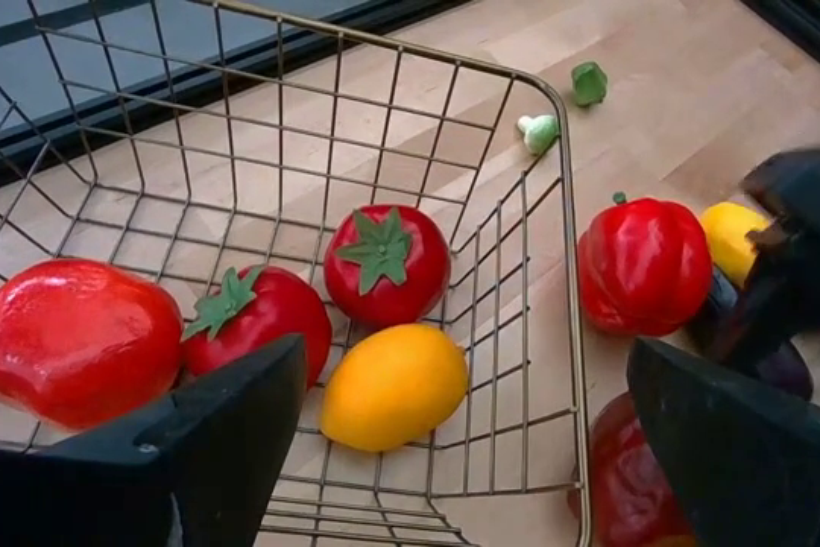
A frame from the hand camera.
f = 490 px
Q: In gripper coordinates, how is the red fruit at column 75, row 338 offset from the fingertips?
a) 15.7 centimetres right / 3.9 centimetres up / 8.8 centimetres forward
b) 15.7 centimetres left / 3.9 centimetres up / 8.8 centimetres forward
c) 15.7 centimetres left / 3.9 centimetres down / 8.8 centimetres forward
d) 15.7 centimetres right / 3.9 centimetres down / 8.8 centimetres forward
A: c) 15.7 centimetres left / 3.9 centimetres down / 8.8 centimetres forward
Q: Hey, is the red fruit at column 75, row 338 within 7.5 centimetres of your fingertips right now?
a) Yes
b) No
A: b) No
